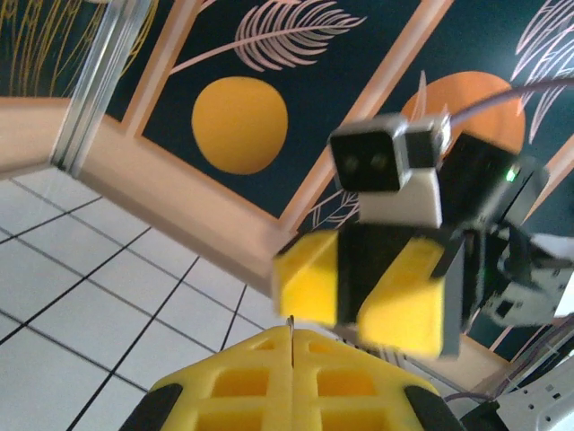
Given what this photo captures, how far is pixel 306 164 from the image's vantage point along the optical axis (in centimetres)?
66.8

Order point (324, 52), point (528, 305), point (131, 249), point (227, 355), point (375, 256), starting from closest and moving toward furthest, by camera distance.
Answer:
point (227, 355)
point (375, 256)
point (528, 305)
point (131, 249)
point (324, 52)

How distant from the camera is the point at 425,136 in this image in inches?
7.66

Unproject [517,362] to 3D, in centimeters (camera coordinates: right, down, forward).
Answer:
(49.7, 30.9, 75.0)

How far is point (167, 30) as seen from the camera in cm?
61.1

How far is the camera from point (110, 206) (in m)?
0.616

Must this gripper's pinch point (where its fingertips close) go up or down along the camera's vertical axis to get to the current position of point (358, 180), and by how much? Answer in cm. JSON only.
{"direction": "up", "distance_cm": 5.7}

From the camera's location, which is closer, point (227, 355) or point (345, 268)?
point (227, 355)

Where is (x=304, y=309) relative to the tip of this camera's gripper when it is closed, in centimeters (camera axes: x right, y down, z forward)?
(0.9, 1.4, 9.1)

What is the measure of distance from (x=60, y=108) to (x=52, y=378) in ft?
1.546

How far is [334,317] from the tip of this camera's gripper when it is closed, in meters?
0.125

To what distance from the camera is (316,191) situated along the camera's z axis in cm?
68.3

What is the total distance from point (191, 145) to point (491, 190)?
0.547 m

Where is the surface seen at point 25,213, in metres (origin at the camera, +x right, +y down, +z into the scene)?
(-0.360, -0.006, 0.486)

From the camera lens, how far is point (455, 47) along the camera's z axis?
584mm

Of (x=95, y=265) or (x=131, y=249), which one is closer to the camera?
(x=95, y=265)

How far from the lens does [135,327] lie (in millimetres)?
432

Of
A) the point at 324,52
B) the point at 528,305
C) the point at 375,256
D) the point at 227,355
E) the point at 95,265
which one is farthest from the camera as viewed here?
the point at 324,52

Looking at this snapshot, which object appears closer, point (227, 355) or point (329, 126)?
point (227, 355)

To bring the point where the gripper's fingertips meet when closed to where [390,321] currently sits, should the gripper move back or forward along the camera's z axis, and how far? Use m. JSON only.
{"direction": "forward", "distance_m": 0.052}

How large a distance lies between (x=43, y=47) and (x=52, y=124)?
0.150 meters

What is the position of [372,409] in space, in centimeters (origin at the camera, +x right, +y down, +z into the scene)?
(1.5, 3.2, 5.9)

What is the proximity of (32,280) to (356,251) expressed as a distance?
1.254 feet

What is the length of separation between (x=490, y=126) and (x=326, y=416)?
0.691m

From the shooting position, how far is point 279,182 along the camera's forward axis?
2.239 ft

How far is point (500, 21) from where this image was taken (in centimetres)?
56.7

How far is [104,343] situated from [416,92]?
0.599 meters
